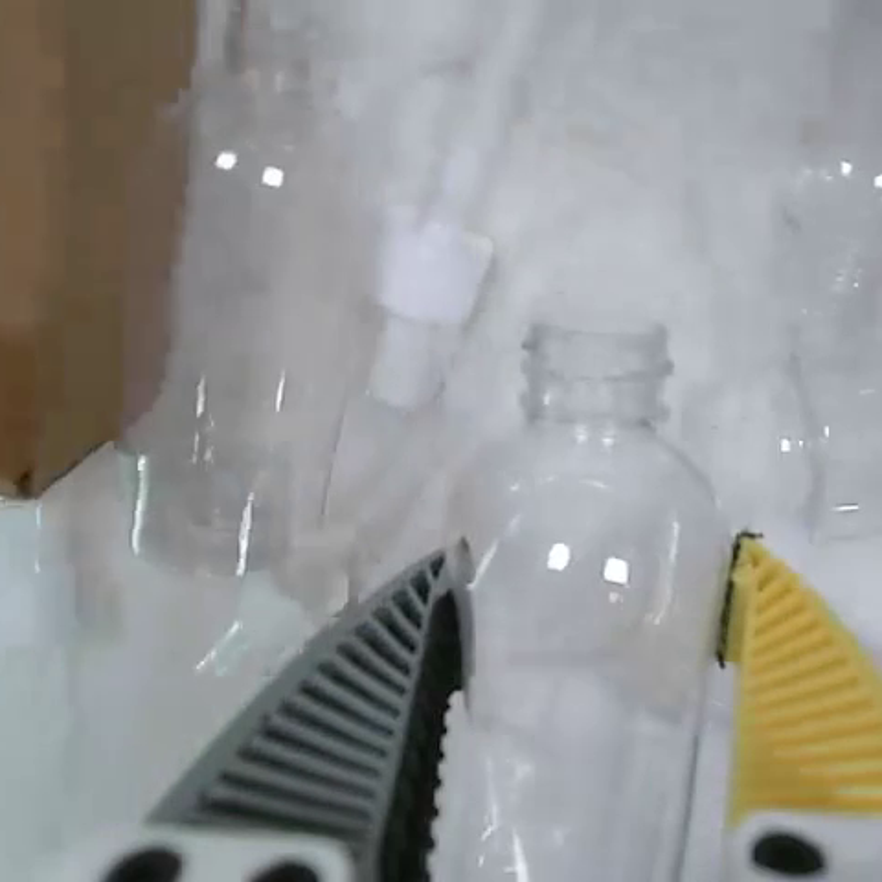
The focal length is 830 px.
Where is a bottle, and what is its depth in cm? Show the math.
Location: (590, 524)
Endpoints: (473, 602), (719, 602)
Apparent span = 719 - 473 = 246 px
Physical span: about 3.5 cm
Distance = focal length * physical span / apparent span = 830 * 3.5 / 246 = 11.8 cm
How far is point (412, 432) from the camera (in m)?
0.203
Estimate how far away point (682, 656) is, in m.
0.118
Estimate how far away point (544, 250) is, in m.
0.185
